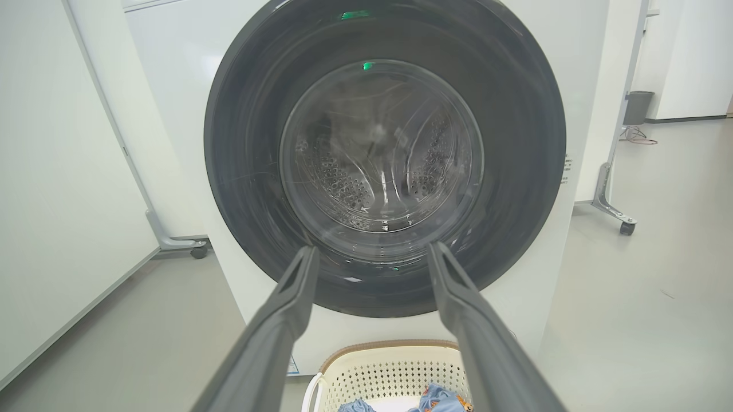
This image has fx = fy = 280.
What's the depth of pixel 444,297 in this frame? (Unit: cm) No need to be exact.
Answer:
9
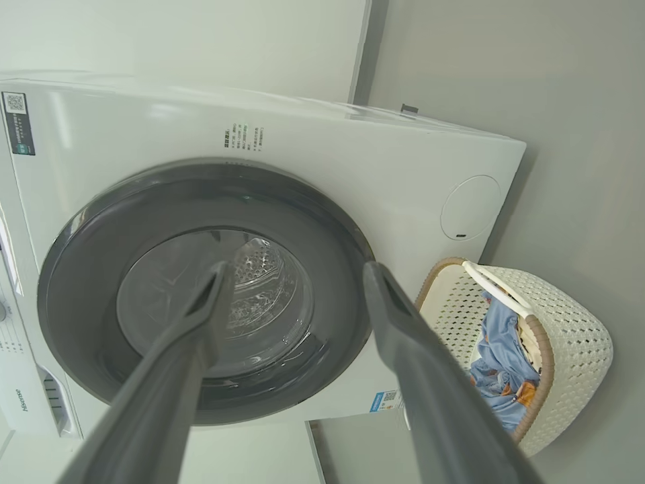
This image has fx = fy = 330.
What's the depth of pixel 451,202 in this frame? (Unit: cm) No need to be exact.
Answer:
53
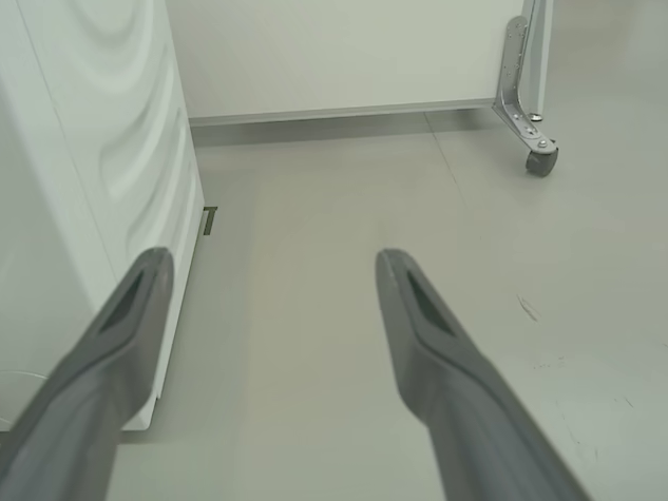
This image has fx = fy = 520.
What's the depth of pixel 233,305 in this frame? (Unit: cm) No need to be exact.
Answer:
72
